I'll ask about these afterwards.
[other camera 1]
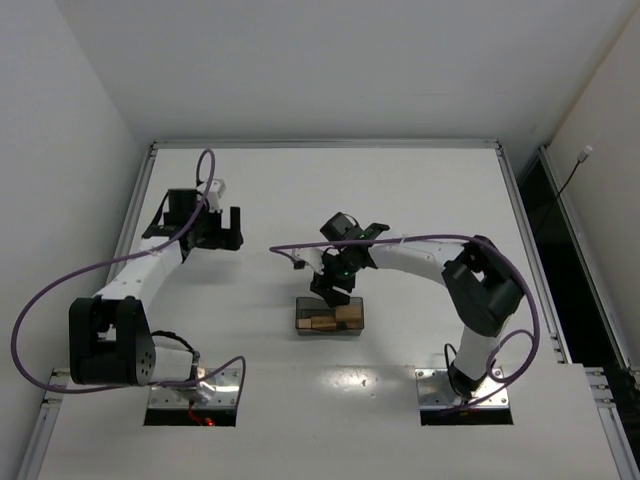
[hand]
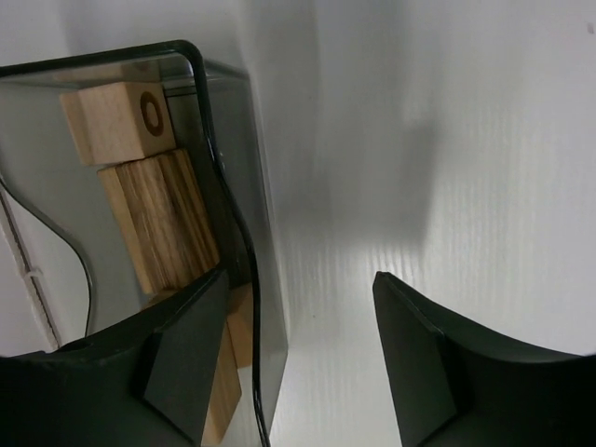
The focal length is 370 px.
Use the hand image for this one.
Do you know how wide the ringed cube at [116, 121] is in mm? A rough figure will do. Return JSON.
{"result_mm": 40}
